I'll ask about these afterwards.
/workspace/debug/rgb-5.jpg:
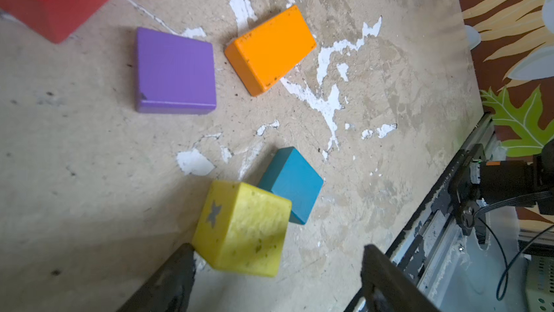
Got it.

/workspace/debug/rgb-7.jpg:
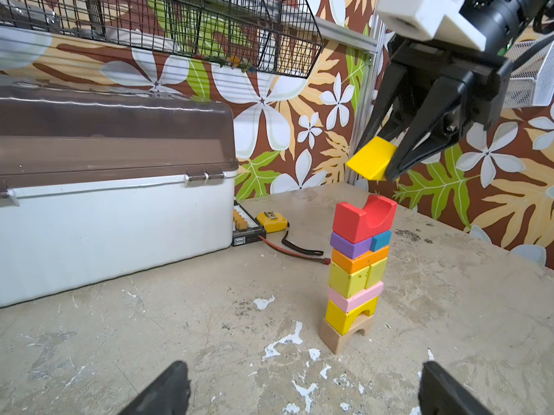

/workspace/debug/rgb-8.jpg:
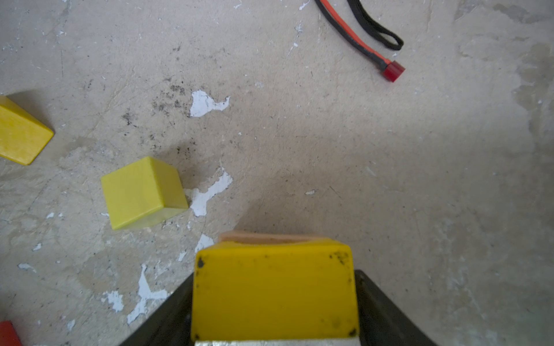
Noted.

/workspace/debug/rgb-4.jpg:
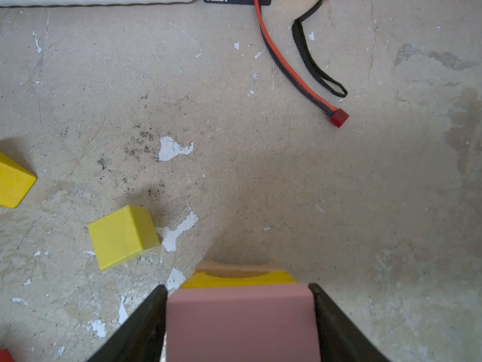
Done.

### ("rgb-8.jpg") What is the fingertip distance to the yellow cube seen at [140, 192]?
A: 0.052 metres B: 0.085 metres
B

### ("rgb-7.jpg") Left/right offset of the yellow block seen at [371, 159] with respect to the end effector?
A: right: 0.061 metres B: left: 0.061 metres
A

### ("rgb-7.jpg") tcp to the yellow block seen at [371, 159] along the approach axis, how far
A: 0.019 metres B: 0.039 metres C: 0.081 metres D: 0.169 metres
D

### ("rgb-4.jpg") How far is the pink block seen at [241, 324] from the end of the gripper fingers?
0.015 metres.

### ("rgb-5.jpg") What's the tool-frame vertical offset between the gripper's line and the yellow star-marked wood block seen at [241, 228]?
Up: 0.018 metres.

